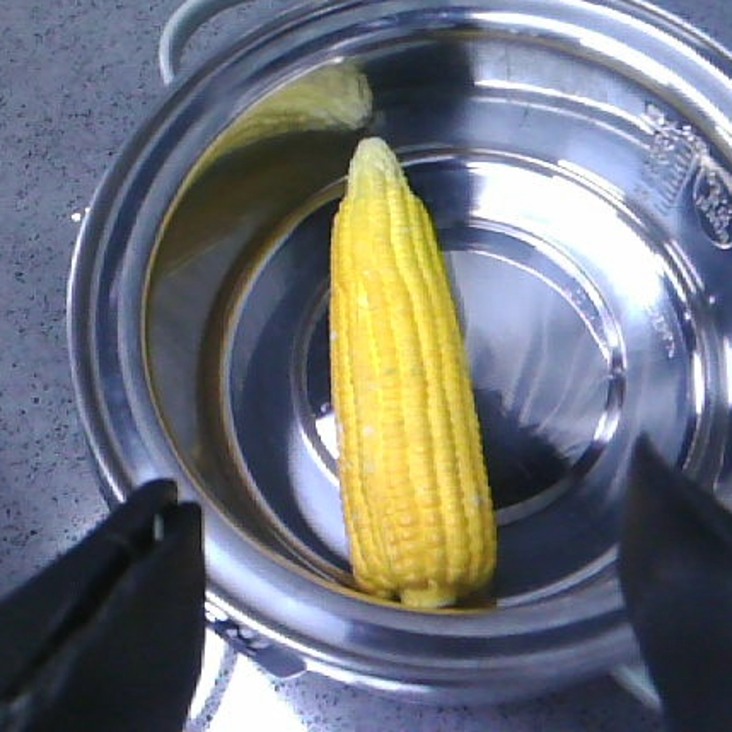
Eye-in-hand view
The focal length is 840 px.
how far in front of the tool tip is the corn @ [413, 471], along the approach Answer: ~13.4 centimetres.
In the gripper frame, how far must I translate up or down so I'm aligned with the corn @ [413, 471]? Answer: Down 7.3 centimetres.
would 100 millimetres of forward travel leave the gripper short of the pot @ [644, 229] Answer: Yes.
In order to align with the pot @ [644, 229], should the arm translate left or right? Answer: Right.
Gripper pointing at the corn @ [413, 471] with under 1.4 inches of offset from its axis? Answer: No.
